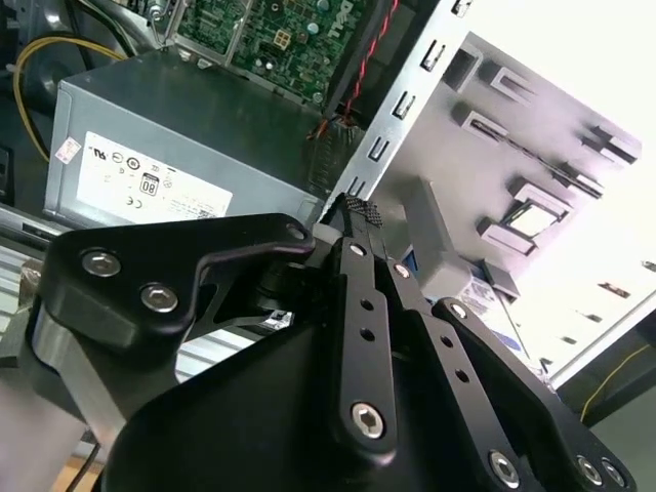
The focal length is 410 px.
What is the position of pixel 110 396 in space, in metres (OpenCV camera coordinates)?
(-0.034, 0.024, 0.063)

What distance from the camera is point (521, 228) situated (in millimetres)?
382

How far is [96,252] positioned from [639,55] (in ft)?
1.32

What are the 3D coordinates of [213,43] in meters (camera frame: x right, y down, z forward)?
(-0.085, -0.151, 0.304)

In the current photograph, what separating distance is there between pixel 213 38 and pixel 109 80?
4.66 inches

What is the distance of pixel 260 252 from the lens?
99 millimetres

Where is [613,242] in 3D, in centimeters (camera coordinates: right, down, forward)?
(28.9, -0.2, 40.5)

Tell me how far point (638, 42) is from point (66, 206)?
416mm

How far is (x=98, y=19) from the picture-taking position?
301 mm

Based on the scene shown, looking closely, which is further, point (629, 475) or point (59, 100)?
point (59, 100)

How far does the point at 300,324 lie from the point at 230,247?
0.02m

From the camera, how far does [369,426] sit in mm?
64

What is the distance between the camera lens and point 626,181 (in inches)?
14.58

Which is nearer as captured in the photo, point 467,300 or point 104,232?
point 104,232

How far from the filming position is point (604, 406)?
1.77 meters

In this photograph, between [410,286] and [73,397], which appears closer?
[73,397]

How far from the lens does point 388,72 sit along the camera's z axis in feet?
0.58

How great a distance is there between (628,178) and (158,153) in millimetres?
398

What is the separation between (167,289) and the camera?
74 mm

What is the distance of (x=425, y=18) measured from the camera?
160 millimetres

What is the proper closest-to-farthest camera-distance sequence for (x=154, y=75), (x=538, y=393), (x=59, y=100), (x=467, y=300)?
(x=538, y=393)
(x=59, y=100)
(x=154, y=75)
(x=467, y=300)

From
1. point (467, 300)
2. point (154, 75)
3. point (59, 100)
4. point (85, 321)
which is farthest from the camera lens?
point (467, 300)

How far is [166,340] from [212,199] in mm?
160
